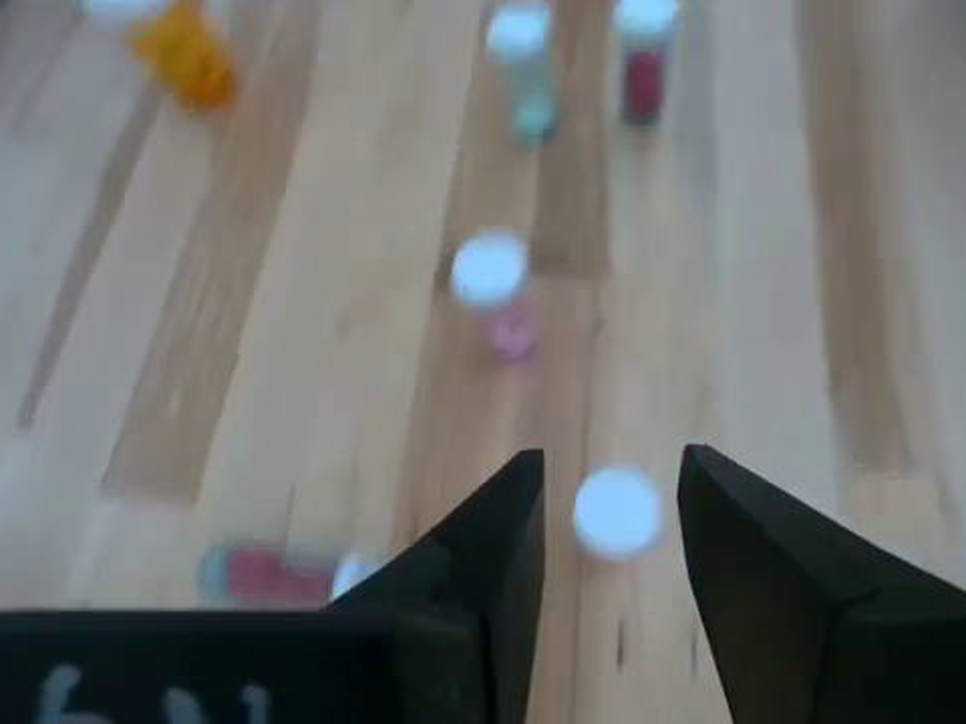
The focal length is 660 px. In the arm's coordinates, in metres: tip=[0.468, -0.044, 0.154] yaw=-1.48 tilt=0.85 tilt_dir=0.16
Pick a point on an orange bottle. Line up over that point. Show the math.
Orange bottle: at (174, 41)
Going straight down, the gripper lands at: (612, 606)
Offset right in the picture ≈ -0.211 m
Offset up in the picture ≈ 0.262 m
Picture right, in the arm's axes = (cos(yaw), sin(yaw)) = (cos(-1.48), sin(-1.48)) = (0.091, -0.996)
Picture up, in the arm's axes = (-sin(yaw), cos(yaw)) = (0.996, 0.091)
Move = offset right × picture right + offset up × picture up = -0.211 × (0.091, -0.996) + 0.262 × (0.996, 0.091) = (0.242, 0.234) m
Target = tip + move = (0.468, -0.044) + (0.242, 0.234) = (0.710, 0.190) m
Length of the move = √(0.242² + 0.234²) = 0.337 m
Lined up before moving (within 0.02 m)? 0.337 ≥ 0.02, so no
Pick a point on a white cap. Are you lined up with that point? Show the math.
White cap: at (616, 501)
Going straight down, the gripper lands at: (612, 606)
Offset right in the picture ≈ 0.002 m
Offset up in the picture ≈ 0.022 m
Picture right, in the arm's axes = (cos(yaw), sin(yaw)) = (cos(-1.48), sin(-1.48)) = (0.091, -0.996)
Picture up, in the arm's axes = (-sin(yaw), cos(yaw)) = (0.996, 0.091)
Move = offset right × picture right + offset up × picture up = 0.002 × (0.091, -0.996) + 0.022 × (0.996, 0.091) = (0.022, 0.000) m
Target = tip + move = (0.468, -0.044) + (0.022, 0.000) = (0.490, -0.044) m
Length of the move = √(0.022² + 0.000²) = 0.022 m
Lined up (within 0.02 m)? 0.022 ≥ 0.02, so no
